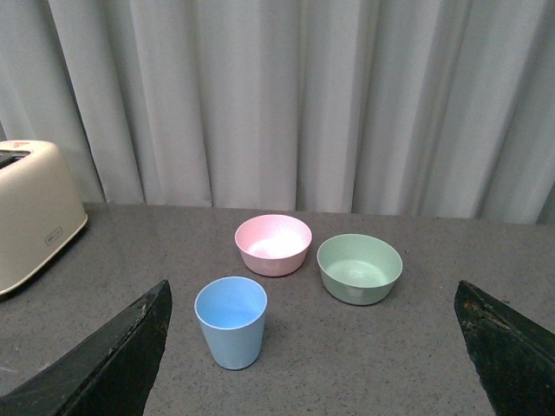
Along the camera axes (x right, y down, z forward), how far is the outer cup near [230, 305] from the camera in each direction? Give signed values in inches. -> -2.2, 4.4, 16.2
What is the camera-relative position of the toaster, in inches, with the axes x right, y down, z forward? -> -14.0, 0.1, 20.5
